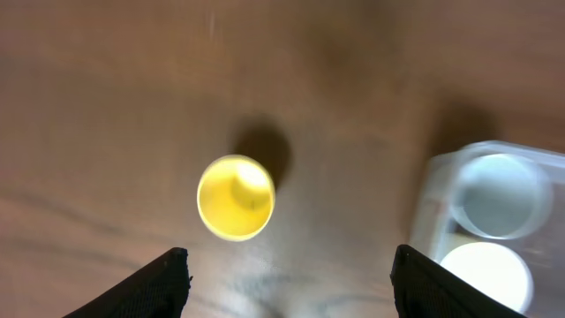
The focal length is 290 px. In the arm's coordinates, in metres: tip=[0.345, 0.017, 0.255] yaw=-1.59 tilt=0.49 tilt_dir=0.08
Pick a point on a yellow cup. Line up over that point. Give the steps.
Yellow cup: at (236, 186)
Spot straight below the gripper: (295, 194)
Gap right in the image ~ -0.074 m
Gap up in the image ~ 0.009 m
Image right, in the arm's axes = (cos(yaw), sin(yaw)) = (cos(-1.59), sin(-1.59)) = (-0.019, -1.000)
Image up, in the arm's axes = (-sin(yaw), cos(yaw)) = (1.000, -0.019)
Move = gap right * image right + gap up * image up = -0.074 * (-0.019, -1.000) + 0.009 * (1.000, -0.019) = (0.010, 0.074) m
Target = tip + move = (0.345, 0.017) + (0.010, 0.074) = (0.355, 0.091) m
Distance to move = sqrt(0.010**2 + 0.074**2) = 0.075 m
Lined up already (within 0.02 m)? 0.075 >= 0.02, so no
